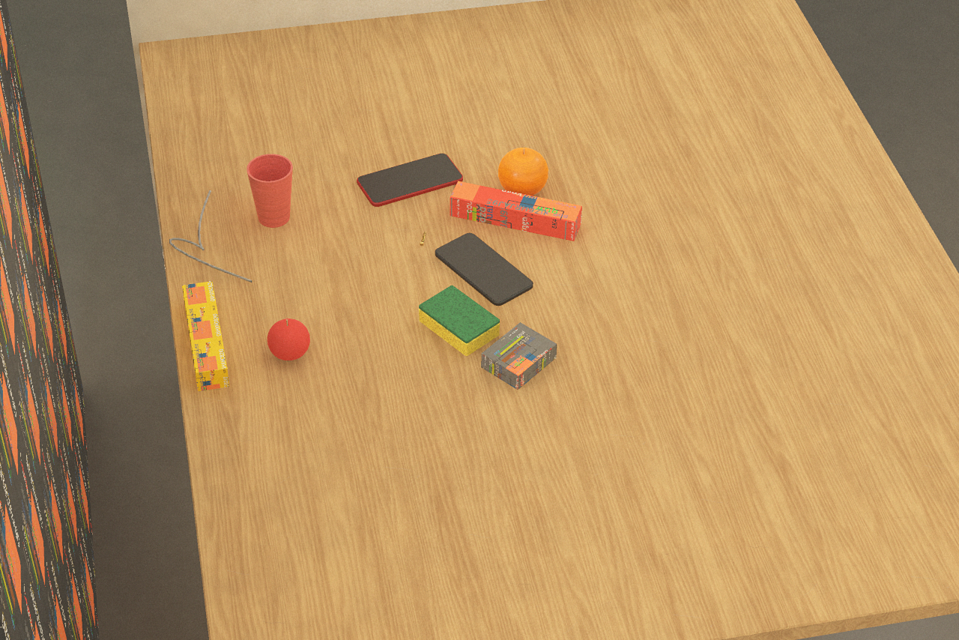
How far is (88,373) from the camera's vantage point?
145.34 inches

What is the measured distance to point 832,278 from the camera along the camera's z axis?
2686mm

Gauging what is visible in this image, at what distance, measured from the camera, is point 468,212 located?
2764 millimetres

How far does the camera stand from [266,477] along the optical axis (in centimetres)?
238.3

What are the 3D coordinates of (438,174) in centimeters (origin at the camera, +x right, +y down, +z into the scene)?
(-6.5, -23.0, 284.3)

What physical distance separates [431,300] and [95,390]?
4.240 feet

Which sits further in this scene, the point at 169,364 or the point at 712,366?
the point at 169,364

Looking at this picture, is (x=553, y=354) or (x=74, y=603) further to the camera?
(x=74, y=603)

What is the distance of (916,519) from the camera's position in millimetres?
2343

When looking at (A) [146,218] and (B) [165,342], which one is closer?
(B) [165,342]

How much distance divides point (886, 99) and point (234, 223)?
2188mm

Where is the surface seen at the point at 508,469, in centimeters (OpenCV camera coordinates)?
(3.8, 19.9, 239.9)

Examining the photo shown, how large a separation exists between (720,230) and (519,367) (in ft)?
1.505

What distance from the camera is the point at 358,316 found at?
2613 mm

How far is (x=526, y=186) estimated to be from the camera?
2.773m

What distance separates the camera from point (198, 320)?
2549 mm

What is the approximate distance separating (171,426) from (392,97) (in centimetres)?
94.8
